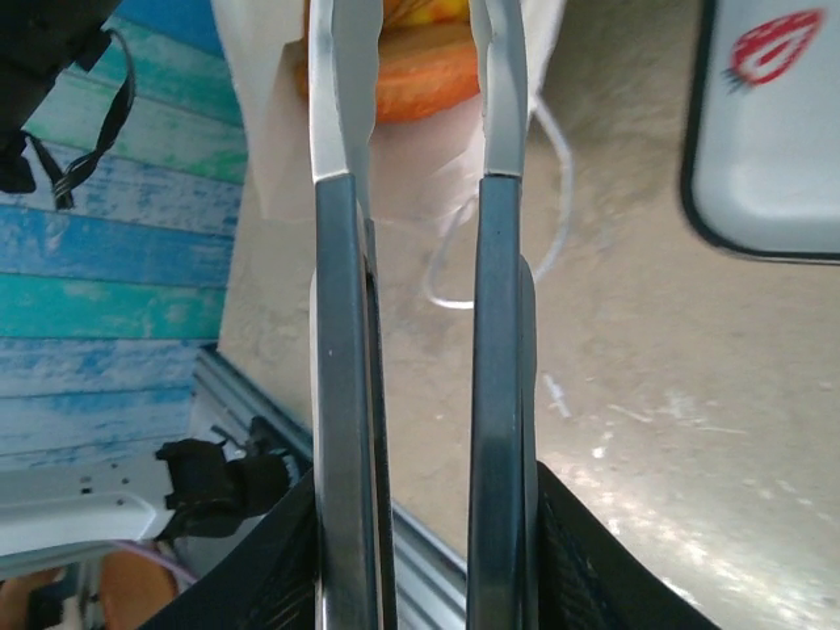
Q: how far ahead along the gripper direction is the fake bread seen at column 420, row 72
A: It's 0.269 m.
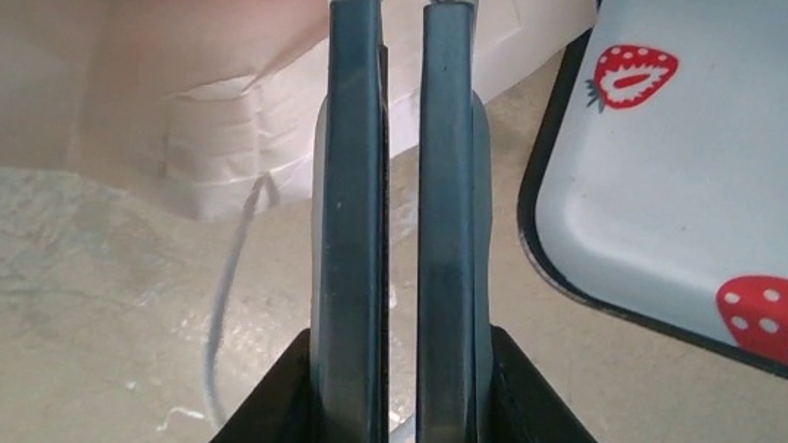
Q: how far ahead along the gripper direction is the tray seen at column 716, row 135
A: It's 0.171 m.
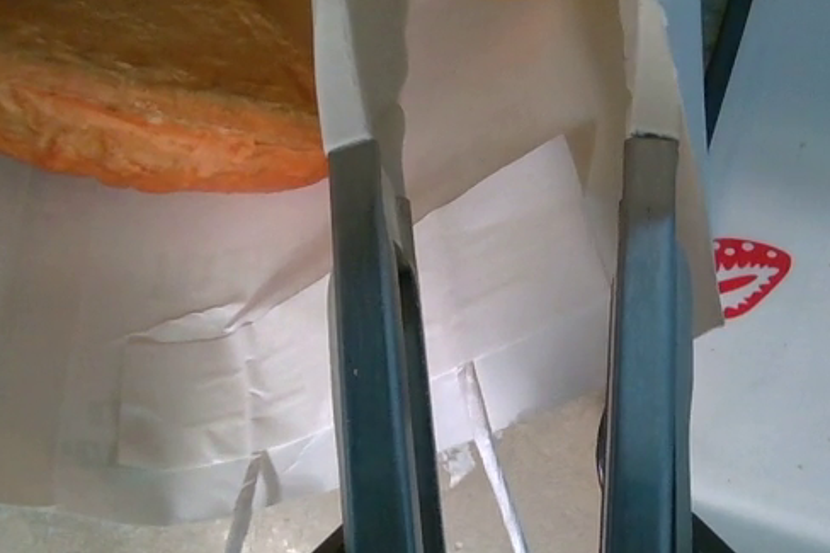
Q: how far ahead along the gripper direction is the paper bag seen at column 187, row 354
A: It's 0.091 m.
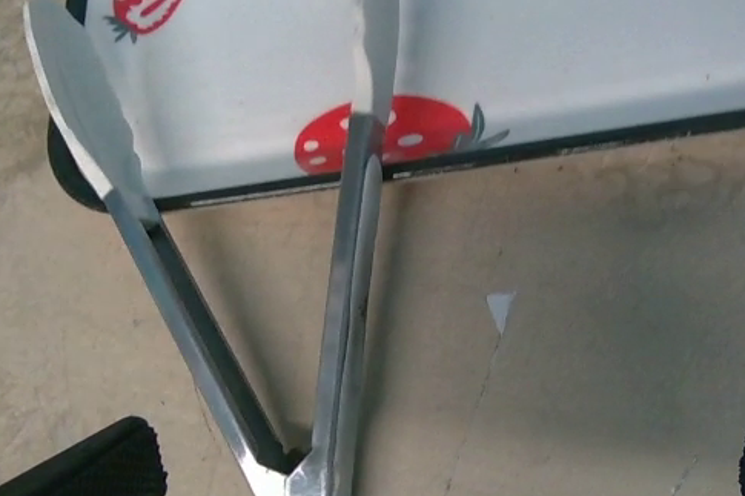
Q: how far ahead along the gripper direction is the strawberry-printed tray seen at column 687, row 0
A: It's 0.168 m.
